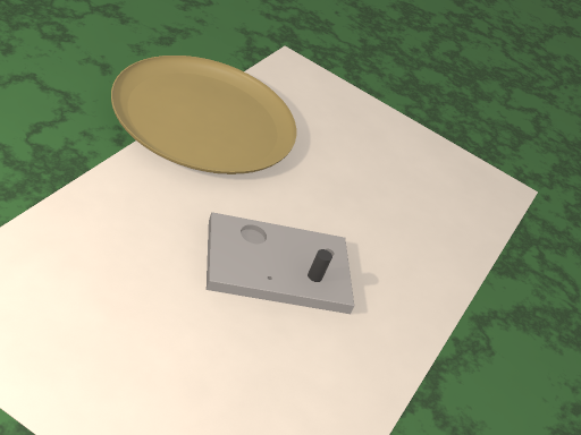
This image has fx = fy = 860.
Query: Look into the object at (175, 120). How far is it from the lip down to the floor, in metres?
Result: 0.010 meters
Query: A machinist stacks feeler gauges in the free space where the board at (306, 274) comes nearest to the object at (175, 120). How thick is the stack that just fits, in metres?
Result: 0.051 meters
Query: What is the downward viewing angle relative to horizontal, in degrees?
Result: 39 degrees
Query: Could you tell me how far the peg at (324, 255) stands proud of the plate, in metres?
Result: 0.025 meters
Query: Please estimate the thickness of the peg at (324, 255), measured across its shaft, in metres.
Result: 0.013 meters
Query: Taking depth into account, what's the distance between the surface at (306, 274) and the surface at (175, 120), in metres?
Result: 0.213 meters
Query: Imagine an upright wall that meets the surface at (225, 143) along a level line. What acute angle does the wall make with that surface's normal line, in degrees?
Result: 0 degrees
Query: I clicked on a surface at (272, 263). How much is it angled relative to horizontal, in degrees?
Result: 0 degrees
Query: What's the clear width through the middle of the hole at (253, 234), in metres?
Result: 0.022 meters
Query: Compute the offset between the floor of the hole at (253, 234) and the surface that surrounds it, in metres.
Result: 0.005 meters
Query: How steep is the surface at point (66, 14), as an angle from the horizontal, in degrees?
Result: 0 degrees
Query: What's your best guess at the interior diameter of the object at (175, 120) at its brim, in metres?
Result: 0.176 meters
